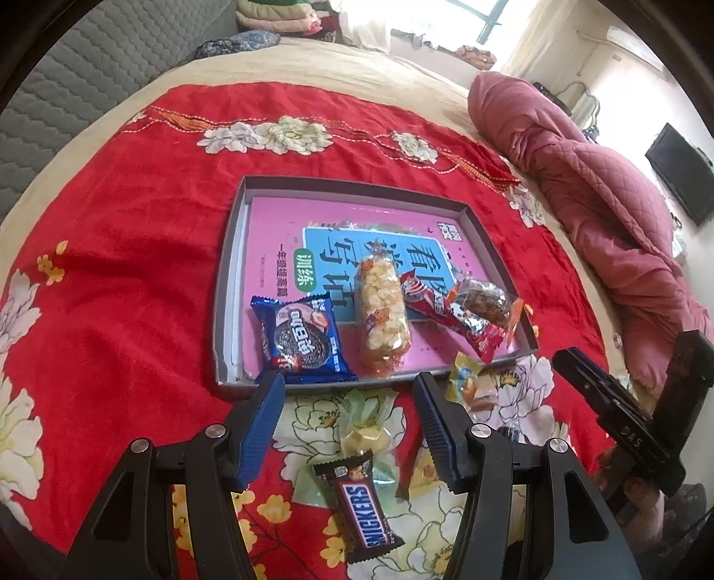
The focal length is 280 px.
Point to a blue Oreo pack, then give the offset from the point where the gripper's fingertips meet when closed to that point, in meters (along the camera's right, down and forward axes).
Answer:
(304, 341), offset (-0.033, -0.010, 0.060)

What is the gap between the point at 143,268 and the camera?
0.657 ft

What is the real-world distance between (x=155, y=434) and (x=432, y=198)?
38.5cm

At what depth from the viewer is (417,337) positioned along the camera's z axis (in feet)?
0.805

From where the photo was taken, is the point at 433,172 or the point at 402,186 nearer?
the point at 402,186

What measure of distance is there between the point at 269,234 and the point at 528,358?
0.320m

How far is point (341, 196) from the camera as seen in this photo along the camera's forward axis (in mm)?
309

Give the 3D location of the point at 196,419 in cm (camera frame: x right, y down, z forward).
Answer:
(-10.4, 7.6, 15.3)

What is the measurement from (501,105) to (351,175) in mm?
587

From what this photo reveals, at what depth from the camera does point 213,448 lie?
6.5 cm

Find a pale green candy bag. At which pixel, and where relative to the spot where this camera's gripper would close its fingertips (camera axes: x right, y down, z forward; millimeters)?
[364, 430], offset (9, 51, 46)

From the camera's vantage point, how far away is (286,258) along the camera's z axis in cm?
25.2

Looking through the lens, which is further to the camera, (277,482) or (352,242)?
(352,242)

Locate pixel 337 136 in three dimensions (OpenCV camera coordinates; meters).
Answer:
(-0.023, -0.274, 0.385)

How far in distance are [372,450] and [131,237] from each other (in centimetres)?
28.0

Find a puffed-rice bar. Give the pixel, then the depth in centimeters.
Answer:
(383, 312), 19.1 centimeters

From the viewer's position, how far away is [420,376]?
111 millimetres

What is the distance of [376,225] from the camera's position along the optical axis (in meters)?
0.310

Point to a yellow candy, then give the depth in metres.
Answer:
(467,379), 0.192 metres

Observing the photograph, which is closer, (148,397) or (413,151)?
(148,397)

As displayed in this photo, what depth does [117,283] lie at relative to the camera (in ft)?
0.622

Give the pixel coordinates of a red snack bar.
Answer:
(451, 314)

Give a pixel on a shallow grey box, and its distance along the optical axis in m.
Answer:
(229, 285), 0.209 m
